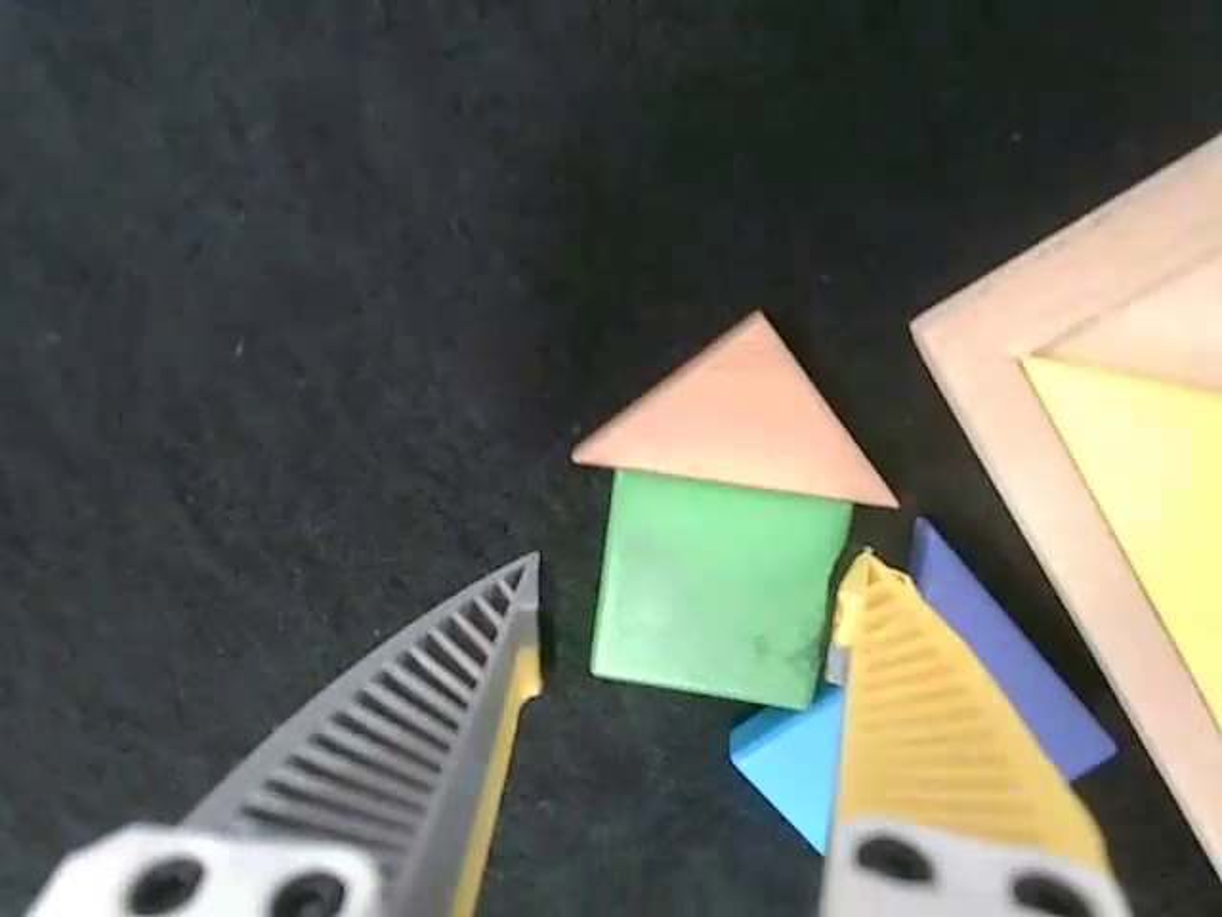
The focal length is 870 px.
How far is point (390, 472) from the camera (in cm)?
13.6
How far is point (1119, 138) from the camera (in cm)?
11.2
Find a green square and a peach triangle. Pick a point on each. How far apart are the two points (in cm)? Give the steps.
Green square: at (711, 595), depth ≈ 13.2 cm
Peach triangle: at (736, 409), depth ≈ 12.5 cm
Offset across the image ≈ 2.8 cm
Depth offset = 13.2 - 12.5 = 0.7 cm
Distance = sqrt(offset across the image^2 + depth offset^2) = sqrt(2.8^2 + 0.7^2) = 2.9 cm
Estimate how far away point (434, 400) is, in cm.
13.1
